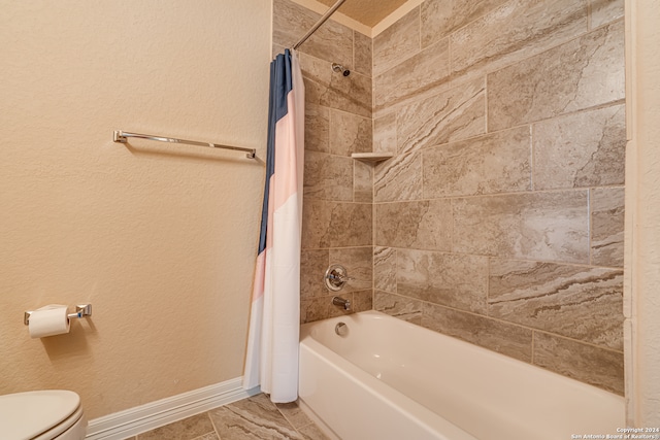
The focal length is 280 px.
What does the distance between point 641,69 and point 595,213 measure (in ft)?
2.98

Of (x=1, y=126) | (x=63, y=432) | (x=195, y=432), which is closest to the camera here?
(x=63, y=432)

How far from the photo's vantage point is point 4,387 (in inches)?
40.6

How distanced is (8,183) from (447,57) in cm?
205

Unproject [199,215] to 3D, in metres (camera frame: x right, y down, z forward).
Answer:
(-0.66, -0.02, 1.39)

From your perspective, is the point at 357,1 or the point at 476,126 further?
the point at 357,1

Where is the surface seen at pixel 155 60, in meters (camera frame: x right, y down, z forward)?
(-0.81, -0.74, 1.28)

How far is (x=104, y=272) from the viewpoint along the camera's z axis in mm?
1190

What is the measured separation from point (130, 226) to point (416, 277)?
1513 millimetres

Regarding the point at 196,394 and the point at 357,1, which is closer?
the point at 196,394

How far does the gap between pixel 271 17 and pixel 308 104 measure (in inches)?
20.3

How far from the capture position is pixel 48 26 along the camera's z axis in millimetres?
1088

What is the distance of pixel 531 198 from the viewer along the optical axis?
117 cm

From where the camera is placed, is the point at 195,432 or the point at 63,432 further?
the point at 195,432

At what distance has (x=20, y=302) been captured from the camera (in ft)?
3.46

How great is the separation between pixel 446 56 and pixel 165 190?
162cm

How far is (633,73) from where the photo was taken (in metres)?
0.34

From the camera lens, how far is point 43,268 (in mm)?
1088

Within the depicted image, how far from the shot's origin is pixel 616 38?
97cm

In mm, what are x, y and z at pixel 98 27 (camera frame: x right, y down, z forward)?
(-983, -818, 1169)

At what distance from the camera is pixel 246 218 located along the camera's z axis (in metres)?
1.52

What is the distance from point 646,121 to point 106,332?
1711 mm

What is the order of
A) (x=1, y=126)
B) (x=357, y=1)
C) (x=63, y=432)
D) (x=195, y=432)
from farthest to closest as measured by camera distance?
(x=357, y=1)
(x=195, y=432)
(x=1, y=126)
(x=63, y=432)
